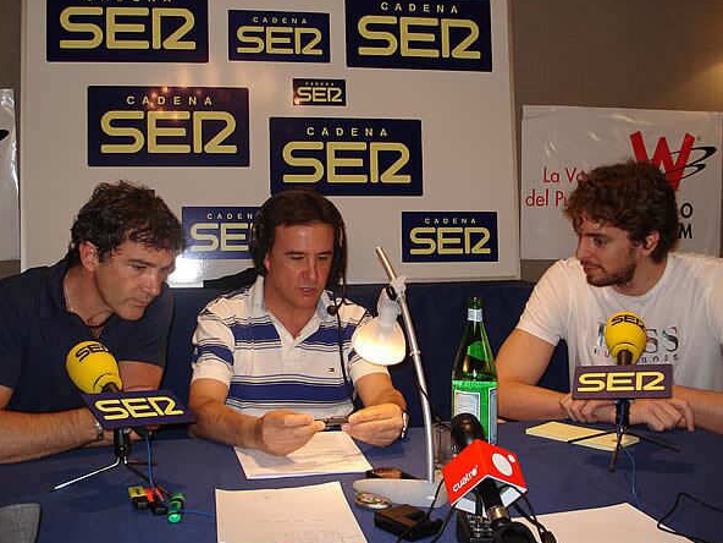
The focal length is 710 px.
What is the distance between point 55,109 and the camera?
10.7 feet

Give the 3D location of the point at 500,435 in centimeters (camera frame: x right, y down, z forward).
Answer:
(36, 42, 185)

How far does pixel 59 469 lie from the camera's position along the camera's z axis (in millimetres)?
1574

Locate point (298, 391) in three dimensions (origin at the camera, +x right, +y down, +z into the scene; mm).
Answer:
(-197, 377, 2233)

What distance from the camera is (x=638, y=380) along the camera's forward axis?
5.54 ft

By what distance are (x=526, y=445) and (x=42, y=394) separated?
4.39 ft

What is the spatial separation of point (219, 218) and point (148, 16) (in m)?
1.02

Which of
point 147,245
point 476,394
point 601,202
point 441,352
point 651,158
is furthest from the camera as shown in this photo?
point 651,158

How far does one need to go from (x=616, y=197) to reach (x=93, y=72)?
2414 millimetres

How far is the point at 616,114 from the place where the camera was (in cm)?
399

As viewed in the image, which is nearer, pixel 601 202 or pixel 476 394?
pixel 476 394

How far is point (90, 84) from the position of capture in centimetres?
332

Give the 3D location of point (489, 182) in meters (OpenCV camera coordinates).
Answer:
(0.65, -0.45, 3.63)

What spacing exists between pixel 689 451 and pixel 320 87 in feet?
8.04

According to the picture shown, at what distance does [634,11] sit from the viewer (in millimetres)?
4058

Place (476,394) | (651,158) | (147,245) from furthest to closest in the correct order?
(651,158)
(147,245)
(476,394)

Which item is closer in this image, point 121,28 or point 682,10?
point 121,28

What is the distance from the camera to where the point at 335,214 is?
2.34 meters

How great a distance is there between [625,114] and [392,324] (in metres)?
3.08

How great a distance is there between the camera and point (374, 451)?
1.72m

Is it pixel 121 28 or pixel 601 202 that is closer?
pixel 601 202

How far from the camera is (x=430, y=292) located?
132 inches

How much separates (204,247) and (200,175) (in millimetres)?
345
